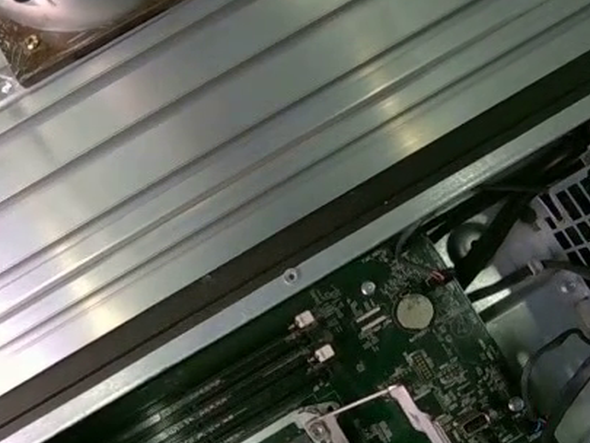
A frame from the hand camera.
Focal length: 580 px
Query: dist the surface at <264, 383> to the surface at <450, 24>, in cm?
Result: about 25.2 cm
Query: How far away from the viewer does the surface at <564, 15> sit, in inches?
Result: about 15.0 in
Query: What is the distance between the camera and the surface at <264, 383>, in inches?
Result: about 12.1 in
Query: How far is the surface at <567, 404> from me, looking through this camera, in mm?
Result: about 259 mm
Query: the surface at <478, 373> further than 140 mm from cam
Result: yes
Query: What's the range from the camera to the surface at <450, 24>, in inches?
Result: about 15.0 in
